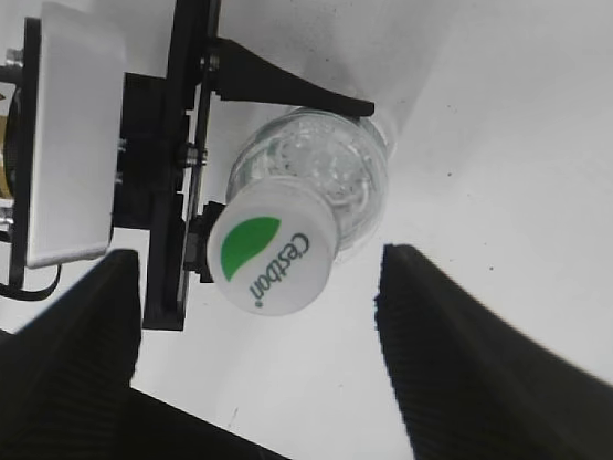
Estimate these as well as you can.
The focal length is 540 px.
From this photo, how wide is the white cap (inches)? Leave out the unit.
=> 1.2
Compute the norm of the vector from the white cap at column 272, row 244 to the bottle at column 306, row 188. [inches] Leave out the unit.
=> 0.7
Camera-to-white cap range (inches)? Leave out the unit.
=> 5.1
